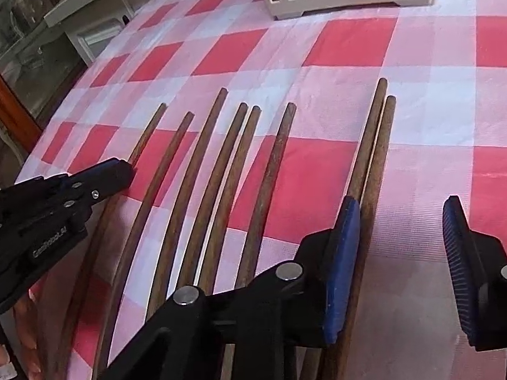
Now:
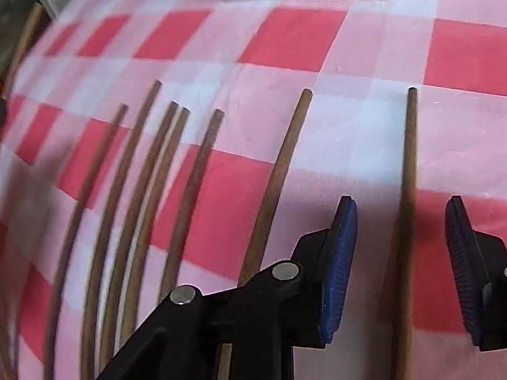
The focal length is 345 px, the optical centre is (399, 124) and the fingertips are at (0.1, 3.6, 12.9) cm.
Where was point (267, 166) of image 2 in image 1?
[347, 143]
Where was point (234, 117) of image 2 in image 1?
[307, 109]
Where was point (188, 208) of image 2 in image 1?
[268, 189]
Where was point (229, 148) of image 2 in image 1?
[305, 134]
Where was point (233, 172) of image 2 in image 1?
[312, 153]
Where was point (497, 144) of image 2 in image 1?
out of view
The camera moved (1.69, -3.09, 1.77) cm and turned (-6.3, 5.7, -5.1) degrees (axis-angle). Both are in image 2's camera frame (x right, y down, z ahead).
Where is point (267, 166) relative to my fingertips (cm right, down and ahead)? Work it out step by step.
Same point in image 1: (347, 143)
Lens distortion: small
Corrected for the turn = (347, 143) rotated by (6.3, -5.7, 5.1) degrees = (311, 99)
Shift in y = 99 - 166 = -67 px
Pixels from centre = 99 - 124 = -25 px
Depth = (focal length × move down - pixels from centre × move ahead) / shift = (345 × (-3.09) - (-25) × 1.77) / (-67) = (-1066.05 - (-44.25)) / (-67) = -1021.8 / (-67) = 15.3 cm
Right of the camera ≈ -6.3 cm
Down from the camera ≈ 2.0 cm
Offset = (right, down, depth) - fingertips = (-6.3, 2.0, 15.3) - (0.1, 3.6, 12.9) = (-6.4, -1.6, 2.4) cm
Between the fingers? no
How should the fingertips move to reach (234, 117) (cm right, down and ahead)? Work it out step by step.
Same point in image 1: (307, 109)
Lens distortion: significant, but it mostly cancels in the depth
Corrected for the turn = (307, 109) rotated by (6.3, -5.7, 5.1) degrees = (271, 59)
Shift in y = 59 - 117 = -58 px
Pixels from centre = 59 - 124 = -65 px
Depth = (focal length × move down - pixels from centre × move ahead) / shift = (345 × (-3.09) - (-65) × 1.77) / (-58) = (-1066.05 - (-115.05)) / (-58) = -951 / (-58) = 16.4 cm
Right of the camera ≈ -8.5 cm
Down from the camera ≈ -0.4 cm
Offset = (right, down, depth) - fingertips = (-8.5, -0.4, 16.4) - (0.1, 3.6, 12.9) = (-8.6, -4.0, 3.5) cm
Between the fingers? no
